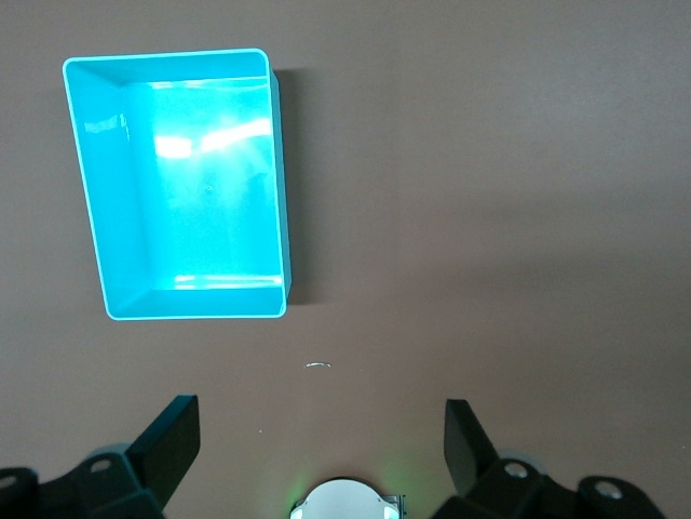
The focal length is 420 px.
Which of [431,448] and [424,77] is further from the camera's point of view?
[431,448]

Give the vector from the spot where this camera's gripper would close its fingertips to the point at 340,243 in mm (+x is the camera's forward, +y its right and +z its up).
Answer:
(452, -2, 92)

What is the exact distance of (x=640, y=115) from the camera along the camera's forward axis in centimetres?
56.2

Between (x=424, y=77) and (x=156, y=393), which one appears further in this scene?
(x=156, y=393)

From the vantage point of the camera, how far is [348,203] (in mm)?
602

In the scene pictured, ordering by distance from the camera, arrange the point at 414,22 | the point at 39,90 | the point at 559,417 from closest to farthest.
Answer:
the point at 414,22, the point at 39,90, the point at 559,417

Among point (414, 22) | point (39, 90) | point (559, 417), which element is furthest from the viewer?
point (559, 417)

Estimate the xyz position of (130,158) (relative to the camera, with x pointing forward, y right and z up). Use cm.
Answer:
(59.6, -31.4, 15.1)

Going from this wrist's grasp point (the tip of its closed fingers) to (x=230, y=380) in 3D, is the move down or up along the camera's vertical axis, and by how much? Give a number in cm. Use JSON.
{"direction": "down", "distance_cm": 12.6}

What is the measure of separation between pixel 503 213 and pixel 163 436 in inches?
22.23

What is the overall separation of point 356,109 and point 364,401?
0.447 meters

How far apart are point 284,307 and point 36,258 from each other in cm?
41.6

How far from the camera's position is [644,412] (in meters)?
0.666

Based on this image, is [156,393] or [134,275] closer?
[134,275]

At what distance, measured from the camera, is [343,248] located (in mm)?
618

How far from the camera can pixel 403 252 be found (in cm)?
61.6

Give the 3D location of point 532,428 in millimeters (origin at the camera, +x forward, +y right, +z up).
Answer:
(680, 301, -269)

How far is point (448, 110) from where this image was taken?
1.863 feet

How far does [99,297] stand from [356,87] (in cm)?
50.3

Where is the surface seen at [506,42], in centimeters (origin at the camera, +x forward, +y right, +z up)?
(54.6, 20.8, 29.1)

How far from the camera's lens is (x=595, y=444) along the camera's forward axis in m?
0.683

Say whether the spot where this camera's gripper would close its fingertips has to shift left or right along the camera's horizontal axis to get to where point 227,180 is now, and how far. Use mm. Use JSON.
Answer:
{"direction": "left", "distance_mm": 165}

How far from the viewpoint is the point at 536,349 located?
2.121 feet

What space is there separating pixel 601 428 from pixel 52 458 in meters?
0.935

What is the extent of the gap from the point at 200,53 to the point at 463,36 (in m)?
0.333

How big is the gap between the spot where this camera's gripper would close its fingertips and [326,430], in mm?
573

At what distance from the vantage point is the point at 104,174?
543mm
